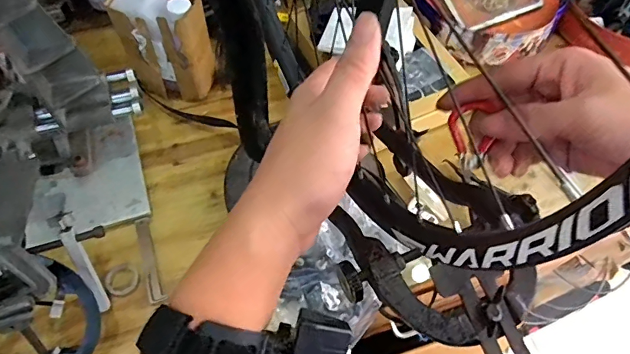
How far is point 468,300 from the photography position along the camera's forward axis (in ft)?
0.959

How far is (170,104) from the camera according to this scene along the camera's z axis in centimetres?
81.3

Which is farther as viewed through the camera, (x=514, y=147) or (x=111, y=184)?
(x=111, y=184)

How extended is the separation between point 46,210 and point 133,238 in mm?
146

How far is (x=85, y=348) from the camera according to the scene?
571 mm

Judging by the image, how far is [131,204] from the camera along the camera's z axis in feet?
2.304

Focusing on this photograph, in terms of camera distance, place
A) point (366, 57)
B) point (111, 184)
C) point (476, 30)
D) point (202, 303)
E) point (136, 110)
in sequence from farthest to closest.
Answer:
point (476, 30) → point (111, 184) → point (136, 110) → point (366, 57) → point (202, 303)

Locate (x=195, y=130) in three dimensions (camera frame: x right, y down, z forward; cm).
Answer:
(-20.7, -8.0, 77.6)

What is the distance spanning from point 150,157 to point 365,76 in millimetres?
620

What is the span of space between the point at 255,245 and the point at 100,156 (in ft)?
2.124

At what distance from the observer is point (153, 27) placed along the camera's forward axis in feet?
2.242

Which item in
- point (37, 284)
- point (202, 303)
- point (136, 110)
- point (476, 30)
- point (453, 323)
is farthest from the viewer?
point (476, 30)

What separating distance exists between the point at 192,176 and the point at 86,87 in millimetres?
200

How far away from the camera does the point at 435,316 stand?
0.290 m

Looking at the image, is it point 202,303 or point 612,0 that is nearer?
point 202,303

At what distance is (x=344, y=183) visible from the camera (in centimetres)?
22.6

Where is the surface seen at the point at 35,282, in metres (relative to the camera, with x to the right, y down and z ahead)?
(-0.311, 0.117, 0.499)

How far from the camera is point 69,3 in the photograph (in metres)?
0.893

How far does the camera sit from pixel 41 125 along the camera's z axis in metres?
0.647

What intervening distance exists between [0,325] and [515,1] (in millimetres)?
973

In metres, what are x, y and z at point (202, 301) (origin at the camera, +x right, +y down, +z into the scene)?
(-0.051, 0.056, 0.203)

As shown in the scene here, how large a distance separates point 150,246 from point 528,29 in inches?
30.76

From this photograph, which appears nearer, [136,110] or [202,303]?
[202,303]
